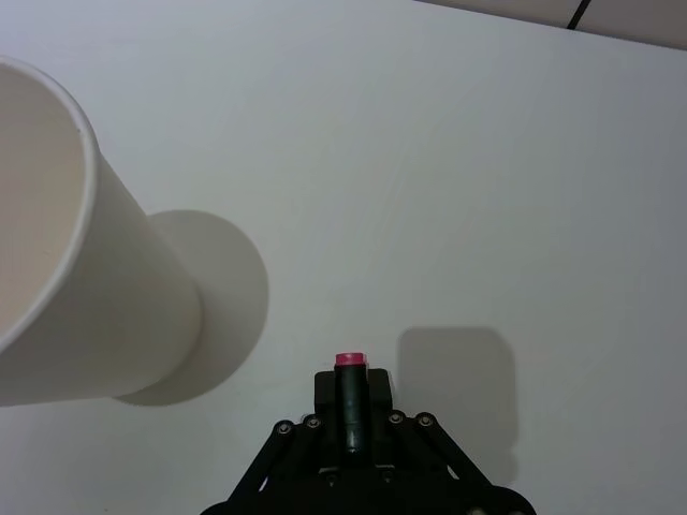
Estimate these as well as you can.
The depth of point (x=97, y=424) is 23.9 cm.
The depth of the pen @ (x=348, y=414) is 14.6 cm.
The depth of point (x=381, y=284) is 27.7 cm.
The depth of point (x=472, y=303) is 27.5 cm.
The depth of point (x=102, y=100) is 31.4 cm.
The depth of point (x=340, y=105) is 31.2 cm.
